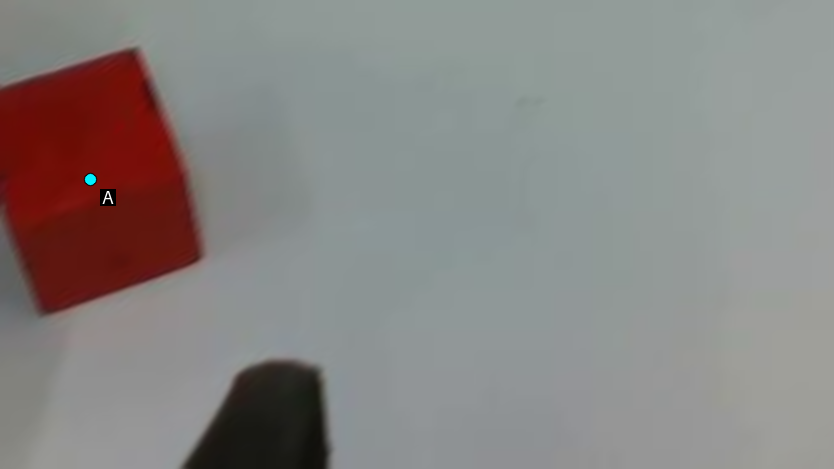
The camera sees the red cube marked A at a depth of 0.410 metres.
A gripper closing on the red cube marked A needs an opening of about 0.048 metres.
